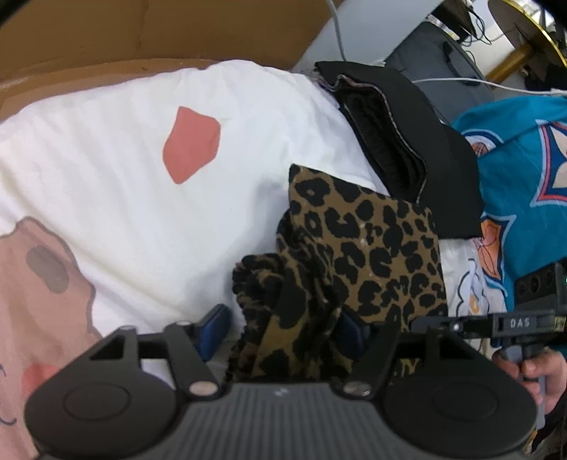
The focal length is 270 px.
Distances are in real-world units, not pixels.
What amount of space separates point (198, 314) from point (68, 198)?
0.368ft

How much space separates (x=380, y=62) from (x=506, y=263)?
1.507 feet

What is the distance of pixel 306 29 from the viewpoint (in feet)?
0.86

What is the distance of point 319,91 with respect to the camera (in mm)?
294

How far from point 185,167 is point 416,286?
192mm

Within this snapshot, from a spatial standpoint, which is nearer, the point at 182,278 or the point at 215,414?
the point at 215,414

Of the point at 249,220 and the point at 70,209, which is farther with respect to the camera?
the point at 249,220

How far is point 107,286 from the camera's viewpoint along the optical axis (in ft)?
0.40

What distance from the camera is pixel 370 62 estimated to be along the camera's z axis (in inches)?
14.67

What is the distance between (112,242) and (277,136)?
16.8 centimetres

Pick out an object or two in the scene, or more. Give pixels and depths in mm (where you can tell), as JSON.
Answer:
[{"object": "folded black garment", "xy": [407, 141], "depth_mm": 230}, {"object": "teal patterned garment", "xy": [524, 170]}, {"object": "white printed sheet", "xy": [124, 184], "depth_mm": 148}, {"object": "leopard-print garment", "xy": [372, 243], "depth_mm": 182}]

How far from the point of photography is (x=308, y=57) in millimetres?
317

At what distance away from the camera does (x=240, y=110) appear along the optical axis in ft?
0.72

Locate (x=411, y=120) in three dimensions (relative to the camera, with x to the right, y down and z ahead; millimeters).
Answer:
(150, -152, 251)

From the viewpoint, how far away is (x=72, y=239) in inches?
4.68

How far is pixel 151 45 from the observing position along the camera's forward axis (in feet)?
0.69

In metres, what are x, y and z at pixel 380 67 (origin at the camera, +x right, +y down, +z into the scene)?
(0.158, -0.294, 0.327)

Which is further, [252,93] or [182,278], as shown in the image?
[252,93]
